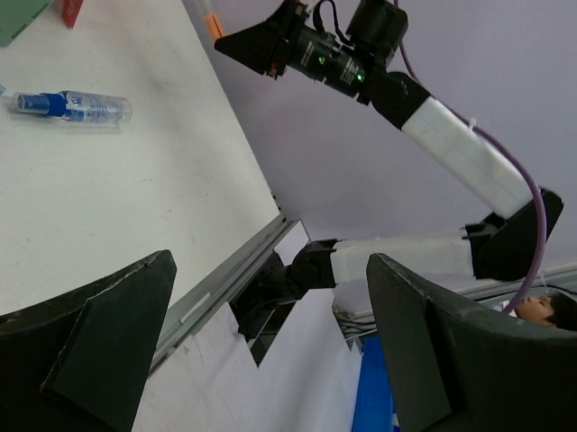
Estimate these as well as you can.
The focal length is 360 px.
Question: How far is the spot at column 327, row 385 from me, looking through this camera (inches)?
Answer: 28.8 in

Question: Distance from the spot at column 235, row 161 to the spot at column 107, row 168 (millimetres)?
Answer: 312 mm

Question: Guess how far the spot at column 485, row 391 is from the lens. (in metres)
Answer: 0.063 m

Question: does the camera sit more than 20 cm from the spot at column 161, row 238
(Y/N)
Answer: Y

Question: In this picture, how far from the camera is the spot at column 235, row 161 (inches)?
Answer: 27.6 in

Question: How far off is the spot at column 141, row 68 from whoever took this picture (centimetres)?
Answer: 53.2 cm

